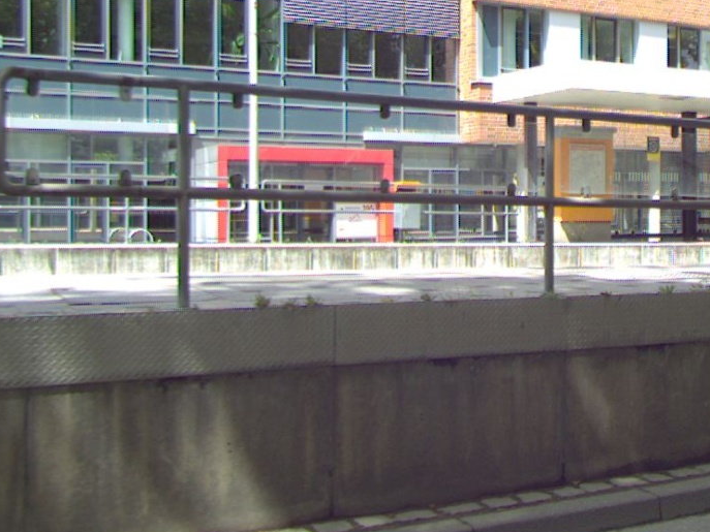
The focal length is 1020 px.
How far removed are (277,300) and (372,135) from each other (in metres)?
18.4

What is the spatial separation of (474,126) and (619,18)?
18.5ft

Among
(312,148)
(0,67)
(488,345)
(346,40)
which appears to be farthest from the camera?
(346,40)

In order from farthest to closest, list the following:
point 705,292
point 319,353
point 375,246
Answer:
point 375,246
point 705,292
point 319,353

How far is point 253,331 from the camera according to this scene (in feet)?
14.0

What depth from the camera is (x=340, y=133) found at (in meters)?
23.0

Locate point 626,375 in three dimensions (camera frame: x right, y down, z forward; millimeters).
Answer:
(1372, 535, 5032)

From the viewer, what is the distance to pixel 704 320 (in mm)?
5253

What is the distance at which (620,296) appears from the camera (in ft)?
16.6

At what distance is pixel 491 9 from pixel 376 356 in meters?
20.2

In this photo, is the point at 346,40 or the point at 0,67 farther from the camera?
the point at 346,40

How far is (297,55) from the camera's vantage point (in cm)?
2240

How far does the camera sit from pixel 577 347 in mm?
4913

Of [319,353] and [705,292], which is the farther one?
[705,292]

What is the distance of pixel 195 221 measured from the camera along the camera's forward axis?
2153 cm

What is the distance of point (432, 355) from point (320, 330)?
1.82 ft

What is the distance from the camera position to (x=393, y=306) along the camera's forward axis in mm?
4533

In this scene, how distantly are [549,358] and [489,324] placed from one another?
15.2 inches

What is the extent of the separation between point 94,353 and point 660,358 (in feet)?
9.15

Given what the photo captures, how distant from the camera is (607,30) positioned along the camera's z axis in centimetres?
2617

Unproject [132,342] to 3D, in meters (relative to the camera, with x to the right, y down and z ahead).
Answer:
(-0.83, 0.28, 4.08)

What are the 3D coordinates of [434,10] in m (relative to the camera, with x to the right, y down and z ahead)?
(1.90, -5.75, 23.55)

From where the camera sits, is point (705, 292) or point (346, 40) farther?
point (346, 40)
